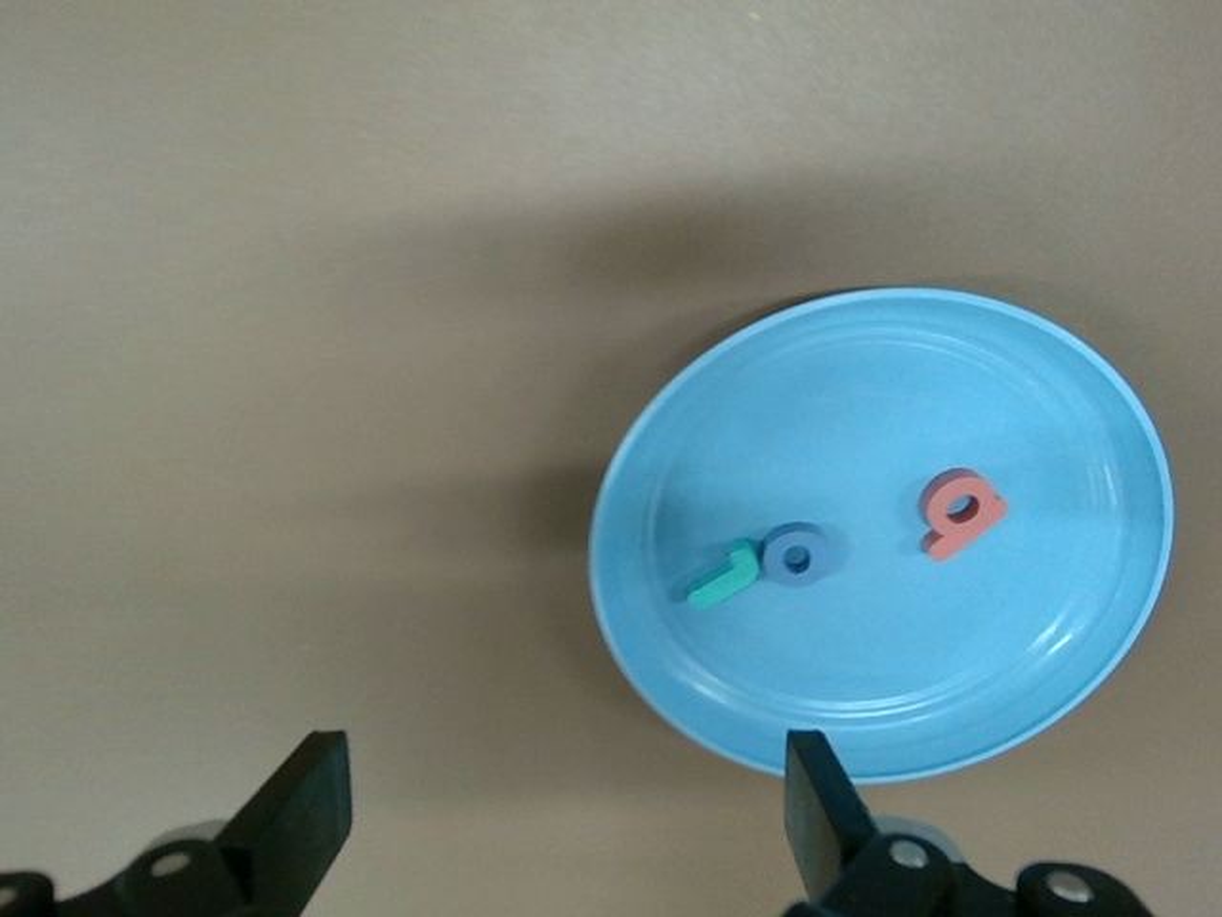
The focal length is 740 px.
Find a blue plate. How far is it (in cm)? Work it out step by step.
Position in the image: (816, 419)
Edge pixels: (592, 534), (1171, 534)
Span in the image = 1171 - 592 = 579 px
Real span ~ 19.5 cm
Depth = focal length * real span / span in the image = 740 * 19.5 / 579 = 24.9 cm
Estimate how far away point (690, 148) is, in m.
0.233
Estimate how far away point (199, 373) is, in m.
0.275
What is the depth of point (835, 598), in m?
0.284
